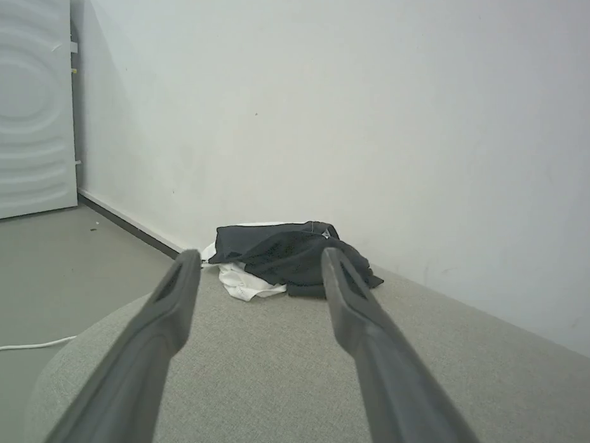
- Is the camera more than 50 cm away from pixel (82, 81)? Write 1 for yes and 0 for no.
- 1
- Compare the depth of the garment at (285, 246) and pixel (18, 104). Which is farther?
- Pixel (18, 104)
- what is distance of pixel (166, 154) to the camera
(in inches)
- 41.2 in
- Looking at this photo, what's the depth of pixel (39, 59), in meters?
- 1.010 m
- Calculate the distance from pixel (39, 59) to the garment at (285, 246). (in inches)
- 48.9 in
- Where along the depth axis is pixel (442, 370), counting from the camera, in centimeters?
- 34.7 cm
